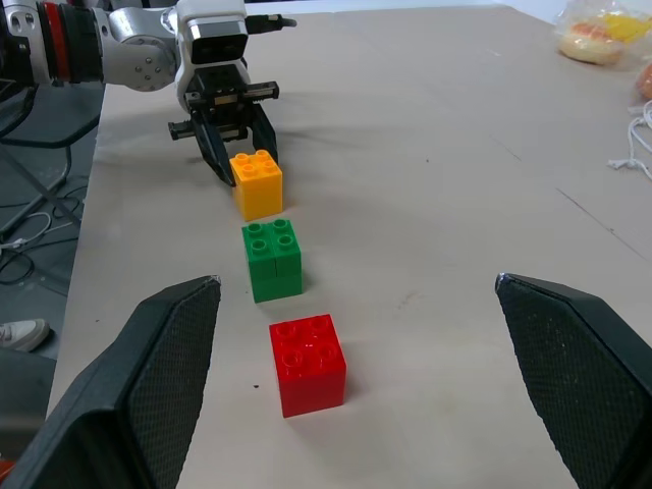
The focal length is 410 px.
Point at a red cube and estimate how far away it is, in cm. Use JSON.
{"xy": [306, 363], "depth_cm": 17.8}
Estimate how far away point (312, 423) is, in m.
0.192
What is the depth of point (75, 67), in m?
0.321
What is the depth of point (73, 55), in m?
0.316
